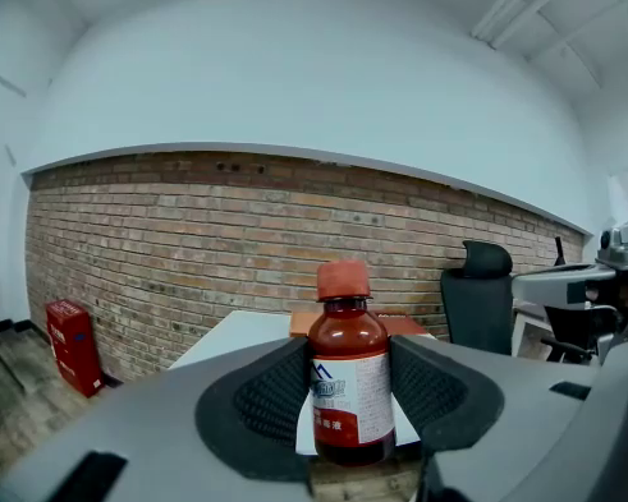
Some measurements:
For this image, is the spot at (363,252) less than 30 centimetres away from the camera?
Nope.

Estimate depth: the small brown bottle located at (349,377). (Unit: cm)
Around 7.9 centimetres.

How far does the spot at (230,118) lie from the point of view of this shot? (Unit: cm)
It's 64.7 centimetres away.

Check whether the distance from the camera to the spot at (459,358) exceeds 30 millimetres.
Yep.

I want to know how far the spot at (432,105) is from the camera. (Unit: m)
0.633 metres or so.

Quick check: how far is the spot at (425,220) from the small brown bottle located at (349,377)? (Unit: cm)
91.2 centimetres or so.

